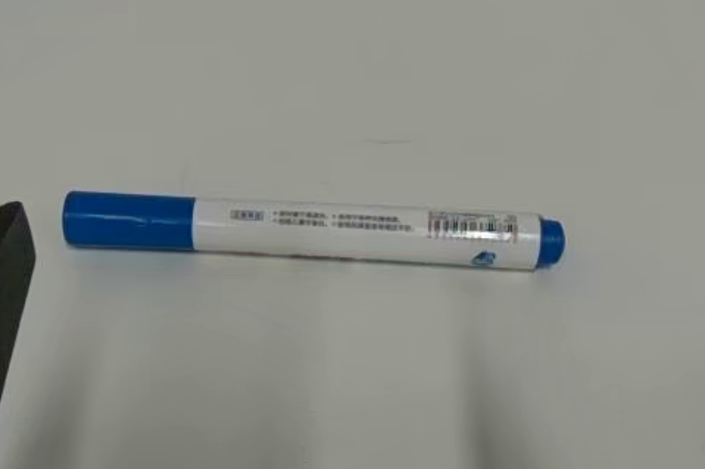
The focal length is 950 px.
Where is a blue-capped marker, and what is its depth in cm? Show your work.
Location: (136, 222)
Endpoints: (63, 217), (564, 243)
Apparent size = √((564 − 63)² + (243 − 217)²) = 502 px
True size ≈ 14.4 cm
Depth = focal length × true size / apparent size = 950 × 14.4 / 502 = 27.3 cm
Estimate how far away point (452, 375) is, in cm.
24.6
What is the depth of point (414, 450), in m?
0.227
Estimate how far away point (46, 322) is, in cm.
25.6
